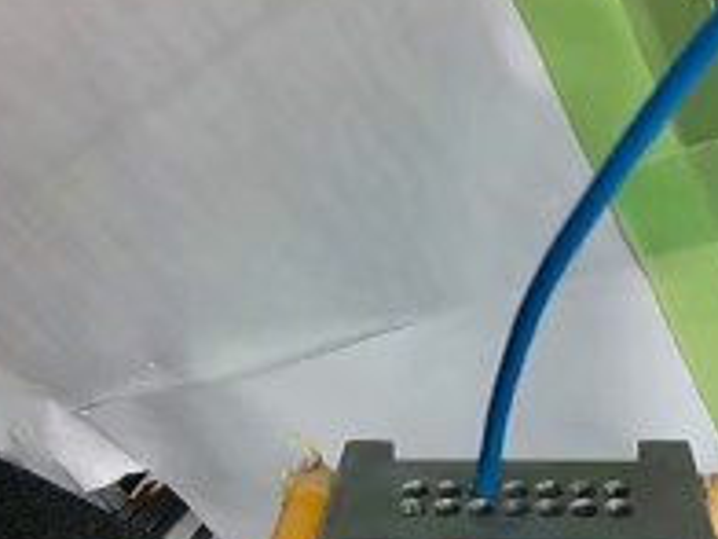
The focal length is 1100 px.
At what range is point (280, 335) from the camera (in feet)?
1.221

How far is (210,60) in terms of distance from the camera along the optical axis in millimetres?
310

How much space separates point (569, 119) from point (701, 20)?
4.1 centimetres

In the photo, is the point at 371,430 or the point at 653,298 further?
the point at 371,430

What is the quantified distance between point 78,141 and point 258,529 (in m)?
0.190

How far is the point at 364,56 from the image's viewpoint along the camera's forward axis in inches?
11.13

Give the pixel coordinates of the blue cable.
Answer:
[576, 236]

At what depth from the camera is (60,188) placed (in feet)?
1.232

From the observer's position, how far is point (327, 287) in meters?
0.344

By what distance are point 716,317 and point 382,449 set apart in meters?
0.173

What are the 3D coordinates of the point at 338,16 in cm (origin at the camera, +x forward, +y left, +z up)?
(27.9, 0.4, 6.2)

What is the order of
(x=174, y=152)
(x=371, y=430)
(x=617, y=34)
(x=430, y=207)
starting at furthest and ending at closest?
(x=371, y=430), (x=174, y=152), (x=430, y=207), (x=617, y=34)

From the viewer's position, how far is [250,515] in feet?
1.520

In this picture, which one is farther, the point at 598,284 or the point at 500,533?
the point at 598,284

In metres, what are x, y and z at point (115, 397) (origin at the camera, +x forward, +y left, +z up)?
(0.449, 0.095, -0.051)

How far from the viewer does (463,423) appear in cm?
34.8

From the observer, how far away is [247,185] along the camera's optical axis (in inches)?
13.14

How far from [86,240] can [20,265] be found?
1.47 inches
